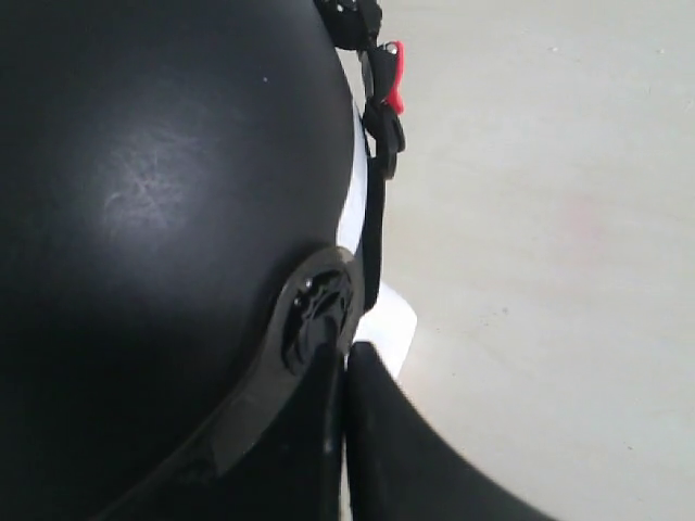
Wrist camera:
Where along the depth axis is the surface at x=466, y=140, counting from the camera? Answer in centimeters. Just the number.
51.2
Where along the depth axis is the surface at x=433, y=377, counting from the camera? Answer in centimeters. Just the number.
43.5
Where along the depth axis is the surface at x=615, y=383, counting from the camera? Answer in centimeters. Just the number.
39.7
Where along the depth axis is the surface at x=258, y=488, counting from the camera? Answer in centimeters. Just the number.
6.5
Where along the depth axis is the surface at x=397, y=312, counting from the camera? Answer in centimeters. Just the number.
39.9
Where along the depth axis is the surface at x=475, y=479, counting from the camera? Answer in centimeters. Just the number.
6.8
